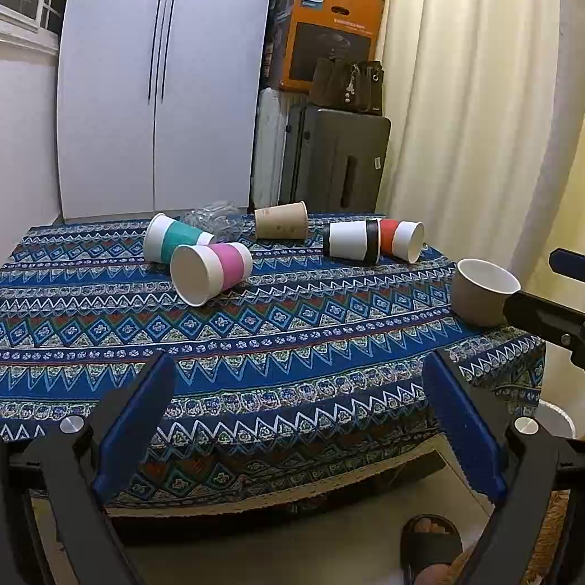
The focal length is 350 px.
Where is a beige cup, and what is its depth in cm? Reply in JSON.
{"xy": [481, 288], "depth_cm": 40.3}
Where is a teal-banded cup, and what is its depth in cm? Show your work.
Pixel: (164, 234)
Edges: (166, 264), (184, 223)
Size in pixels = sqrt((184 - 166)^2 + (264 - 223)^2) = 45 px
Real size: about 6.3 cm
Depth = focal length * real size / size in pixels = 350 * 6.3 / 45 = 49.0 cm
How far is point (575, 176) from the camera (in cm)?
68.3
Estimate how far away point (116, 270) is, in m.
0.457
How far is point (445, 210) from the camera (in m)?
1.181
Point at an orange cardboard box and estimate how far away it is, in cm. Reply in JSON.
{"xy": [316, 19], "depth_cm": 121.7}
